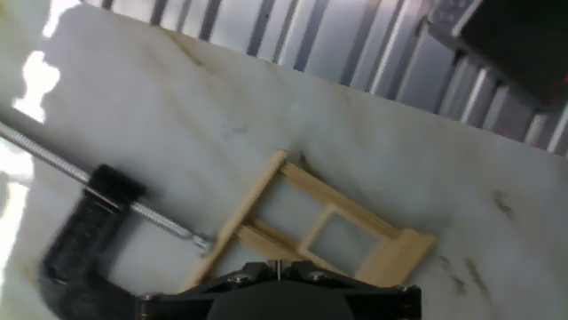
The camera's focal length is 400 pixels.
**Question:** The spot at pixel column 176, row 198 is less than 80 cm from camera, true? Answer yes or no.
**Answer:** Yes.

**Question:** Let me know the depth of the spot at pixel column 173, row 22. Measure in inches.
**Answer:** 12.2 in or so.

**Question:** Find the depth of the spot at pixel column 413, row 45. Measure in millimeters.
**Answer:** 322 mm from the camera.

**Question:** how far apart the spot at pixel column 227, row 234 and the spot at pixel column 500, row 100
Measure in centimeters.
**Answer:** About 25.0 cm apart.

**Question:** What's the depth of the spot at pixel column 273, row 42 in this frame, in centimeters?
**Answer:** It's 31.7 cm away.

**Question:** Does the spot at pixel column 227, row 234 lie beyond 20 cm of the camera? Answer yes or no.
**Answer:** Yes.

